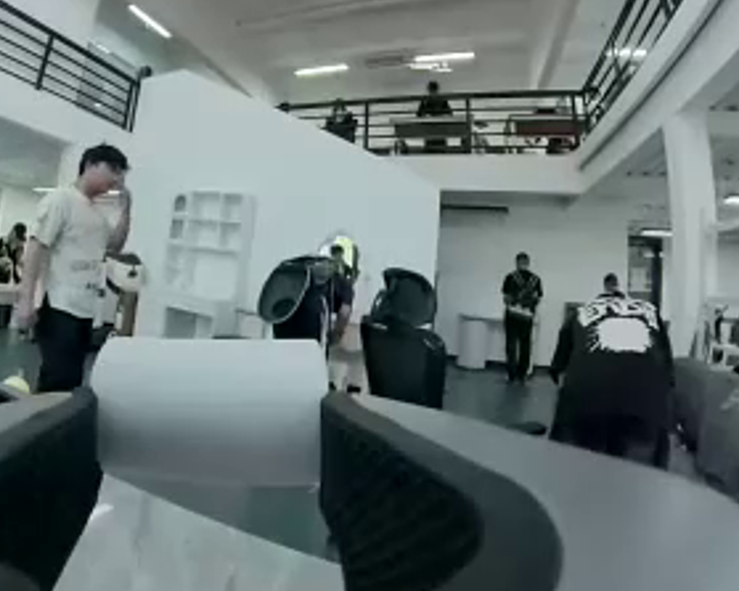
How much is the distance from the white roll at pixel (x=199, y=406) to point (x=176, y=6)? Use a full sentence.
Between the white roll at pixel (x=199, y=406) and point (x=176, y=6), the distance is 7.00 m.

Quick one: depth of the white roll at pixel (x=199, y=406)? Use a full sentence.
Measured from the camera, the white roll at pixel (x=199, y=406) is 0.09 m away.

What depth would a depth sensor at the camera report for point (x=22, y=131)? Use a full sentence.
The camera's distance to point (x=22, y=131) comes out to 3.05 m.

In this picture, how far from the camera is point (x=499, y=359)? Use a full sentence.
The depth of point (x=499, y=359) is 6.08 m.

